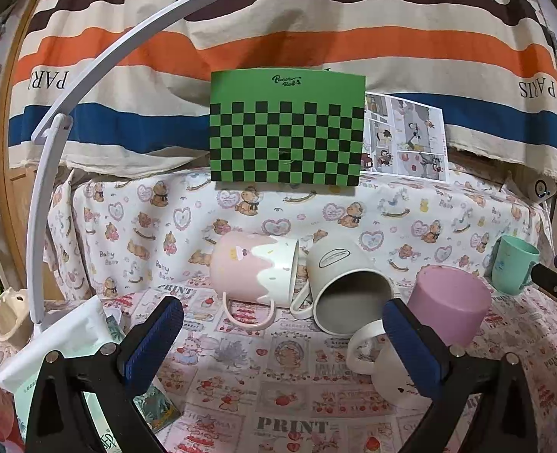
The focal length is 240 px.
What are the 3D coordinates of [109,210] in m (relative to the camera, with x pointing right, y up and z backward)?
(-0.271, 0.027, -0.309)

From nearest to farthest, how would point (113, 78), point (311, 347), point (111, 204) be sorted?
point (311, 347) → point (113, 78) → point (111, 204)

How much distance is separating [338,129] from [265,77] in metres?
0.097

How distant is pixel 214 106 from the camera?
0.755 feet

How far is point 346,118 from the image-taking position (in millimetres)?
230

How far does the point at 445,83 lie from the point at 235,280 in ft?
1.638

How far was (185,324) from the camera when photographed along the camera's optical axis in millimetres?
231

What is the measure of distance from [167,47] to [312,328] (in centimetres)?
41.8

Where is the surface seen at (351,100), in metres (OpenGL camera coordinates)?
(0.079, 0.136, -0.221)

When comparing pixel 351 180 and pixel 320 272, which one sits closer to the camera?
pixel 320 272

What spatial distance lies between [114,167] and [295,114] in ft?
0.857

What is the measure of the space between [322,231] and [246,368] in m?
0.188

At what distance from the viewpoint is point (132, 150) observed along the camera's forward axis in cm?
29.2

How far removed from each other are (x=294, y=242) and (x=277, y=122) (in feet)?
0.429

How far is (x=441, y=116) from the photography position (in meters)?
0.352

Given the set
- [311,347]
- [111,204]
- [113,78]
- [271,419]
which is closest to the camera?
[271,419]

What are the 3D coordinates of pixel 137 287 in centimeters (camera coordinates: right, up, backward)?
(-24.5, -10.5, -34.8)

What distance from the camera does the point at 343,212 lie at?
287 mm

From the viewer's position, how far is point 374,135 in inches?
13.91

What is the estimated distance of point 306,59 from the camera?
1.003 feet

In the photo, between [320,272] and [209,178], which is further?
[209,178]

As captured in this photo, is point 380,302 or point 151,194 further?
point 151,194

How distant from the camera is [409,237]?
0.976 ft
